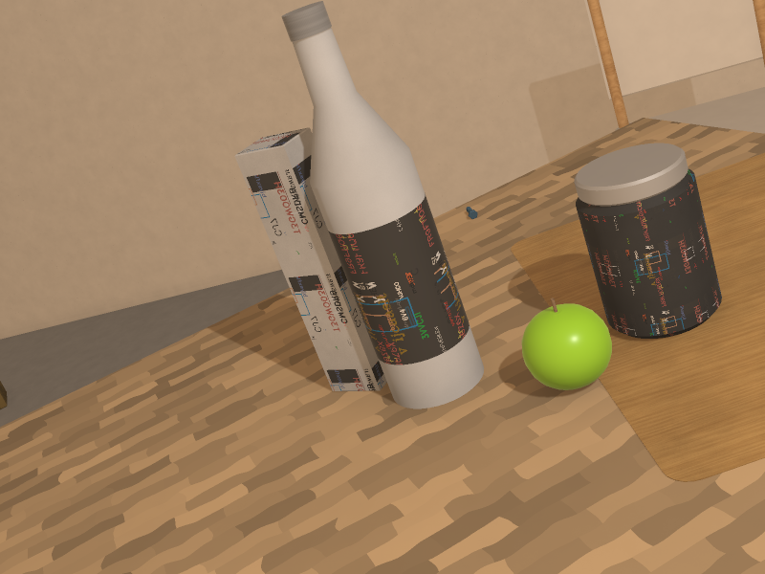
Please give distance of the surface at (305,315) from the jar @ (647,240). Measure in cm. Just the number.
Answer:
27
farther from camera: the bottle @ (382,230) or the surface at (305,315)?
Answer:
surface at (305,315)
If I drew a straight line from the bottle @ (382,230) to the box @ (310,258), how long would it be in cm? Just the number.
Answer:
9
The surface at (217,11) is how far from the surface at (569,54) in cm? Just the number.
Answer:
127
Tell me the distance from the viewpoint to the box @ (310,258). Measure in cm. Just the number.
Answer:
72
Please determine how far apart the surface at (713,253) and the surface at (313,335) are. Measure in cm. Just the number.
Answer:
34
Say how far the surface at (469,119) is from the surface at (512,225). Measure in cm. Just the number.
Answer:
248
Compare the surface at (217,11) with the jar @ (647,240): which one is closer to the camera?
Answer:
jar @ (647,240)
